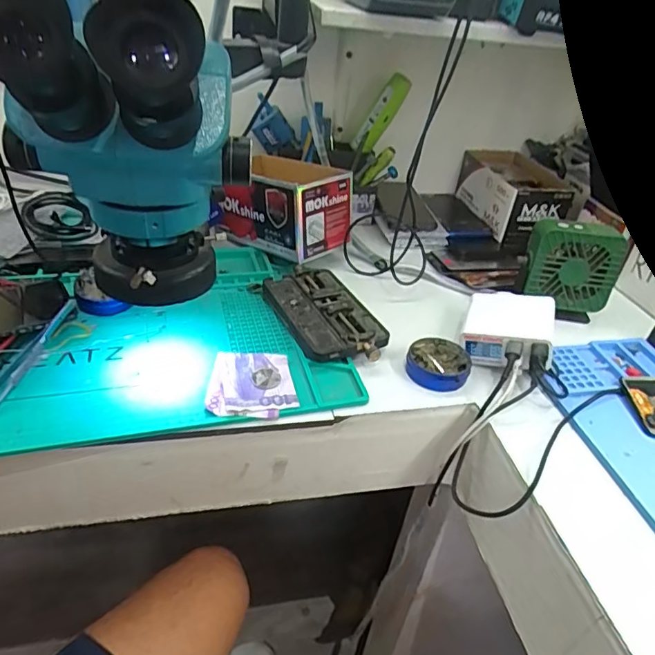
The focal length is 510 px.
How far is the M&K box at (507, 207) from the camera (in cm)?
81.8
